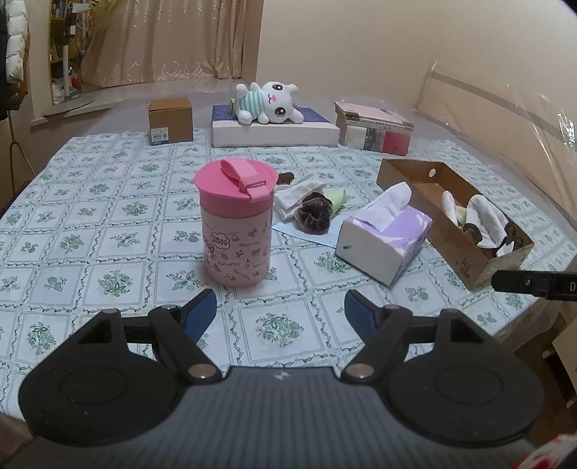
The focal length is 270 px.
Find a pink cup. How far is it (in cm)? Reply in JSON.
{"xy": [236, 223], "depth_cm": 27.2}
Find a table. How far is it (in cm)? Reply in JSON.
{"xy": [108, 223], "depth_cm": 38.2}
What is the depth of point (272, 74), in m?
1.361
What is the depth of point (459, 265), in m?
0.364
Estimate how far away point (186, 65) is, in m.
1.772
